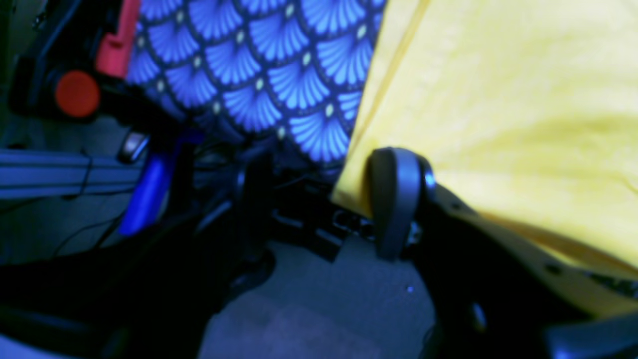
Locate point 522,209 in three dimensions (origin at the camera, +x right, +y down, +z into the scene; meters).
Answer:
(0.082, 0.011, 0.111)

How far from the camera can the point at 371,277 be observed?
0.854 metres

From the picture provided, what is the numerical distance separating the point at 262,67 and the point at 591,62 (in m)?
0.145

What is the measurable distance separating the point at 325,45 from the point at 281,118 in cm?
4.2

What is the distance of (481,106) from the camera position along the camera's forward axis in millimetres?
117

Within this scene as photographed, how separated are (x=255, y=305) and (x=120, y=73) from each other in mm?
930

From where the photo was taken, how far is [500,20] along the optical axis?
0.367ft

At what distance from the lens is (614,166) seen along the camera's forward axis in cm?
10.6

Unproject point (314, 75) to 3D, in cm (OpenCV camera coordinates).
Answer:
(-0.4, -5.3, 13.4)

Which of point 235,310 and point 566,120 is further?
point 235,310

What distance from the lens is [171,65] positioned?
0.150m

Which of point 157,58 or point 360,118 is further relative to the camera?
point 157,58

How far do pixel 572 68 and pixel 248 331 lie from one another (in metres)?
1.065

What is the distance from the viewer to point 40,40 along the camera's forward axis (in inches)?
4.96

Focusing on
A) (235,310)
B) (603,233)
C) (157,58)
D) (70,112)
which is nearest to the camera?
(603,233)

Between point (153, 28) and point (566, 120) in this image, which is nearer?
point (566, 120)

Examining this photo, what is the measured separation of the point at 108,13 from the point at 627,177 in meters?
0.256

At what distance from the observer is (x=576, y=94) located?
11.0 cm

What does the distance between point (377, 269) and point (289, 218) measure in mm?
320

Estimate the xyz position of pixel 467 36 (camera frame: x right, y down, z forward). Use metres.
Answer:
(0.062, -0.063, 0.116)

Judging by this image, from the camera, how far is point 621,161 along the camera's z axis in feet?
0.346

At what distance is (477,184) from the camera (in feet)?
0.386

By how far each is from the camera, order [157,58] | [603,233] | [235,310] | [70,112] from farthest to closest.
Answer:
[235,310] > [157,58] > [70,112] > [603,233]
